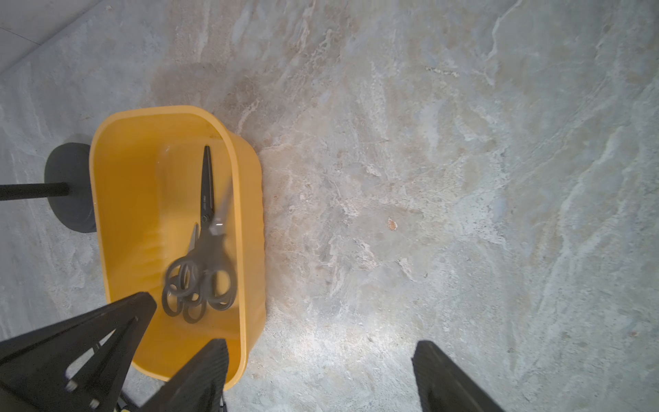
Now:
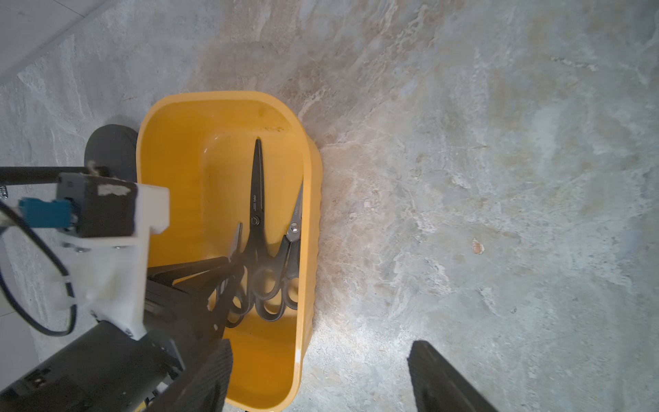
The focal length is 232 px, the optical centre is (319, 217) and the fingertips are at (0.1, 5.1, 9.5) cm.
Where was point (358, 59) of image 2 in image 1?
[283, 75]
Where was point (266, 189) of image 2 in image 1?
[215, 189]
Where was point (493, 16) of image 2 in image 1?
[381, 37]
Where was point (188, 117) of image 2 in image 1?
[134, 132]
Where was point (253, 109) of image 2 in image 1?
[195, 121]
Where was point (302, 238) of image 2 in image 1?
[235, 231]
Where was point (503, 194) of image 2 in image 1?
[405, 178]
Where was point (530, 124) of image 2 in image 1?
[418, 120]
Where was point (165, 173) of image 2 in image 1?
[120, 184]
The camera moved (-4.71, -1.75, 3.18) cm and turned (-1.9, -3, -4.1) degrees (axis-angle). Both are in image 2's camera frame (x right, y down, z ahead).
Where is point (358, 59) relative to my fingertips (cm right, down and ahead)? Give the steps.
In image 1: (283, 75)
Lens distortion: small
With the camera's turn undone = (283, 75) rotated by (1.9, 3, 4.1) degrees = (305, 63)
Parallax in x = 305 - 358 = -53 px
Pixels from centre = 305 - 319 = -14 px
Depth = (focal length * move right - pixels from centre * move ahead) / parallax = (232 * (-4.71) - (-14) * 3.18) / (-53) = (-1092.72 - (-44.52)) / (-53) = -1048.2 / (-53) = 19.8 cm
Right of the camera: about 3.3 cm
Down from the camera: about -12.6 cm
From the fingertips = (right, down, depth) - fingertips = (3.3, -12.6, 19.8) - (0.1, 5.1, 9.5) = (3.2, -17.7, 10.3) cm
If I closed now, would that point be between the fingertips? no
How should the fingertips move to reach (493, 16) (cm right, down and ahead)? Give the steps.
In image 1: (381, 37)
Lens distortion: small
With the camera's turn undone = (381, 37) rotated by (1.9, 3, 4.1) degrees = (410, 27)
Parallax in x = 410 - 493 = -83 px
Pixels from centre = 410 - 319 = 91 px
Depth = (focal length * move right - pixels from centre * move ahead) / parallax = (232 * (-4.71) - 91 * 3.18) / (-83) = (-1092.72 - 289.38) / (-83) = -1382.1 / (-83) = 16.7 cm
Right of the camera: about 12.6 cm
Down from the camera: about -13.6 cm
From the fingertips = (right, down, depth) - fingertips = (12.6, -13.6, 16.7) - (0.1, 5.1, 9.5) = (12.5, -18.7, 7.2) cm
If I closed now, would that point be between the fingertips? no
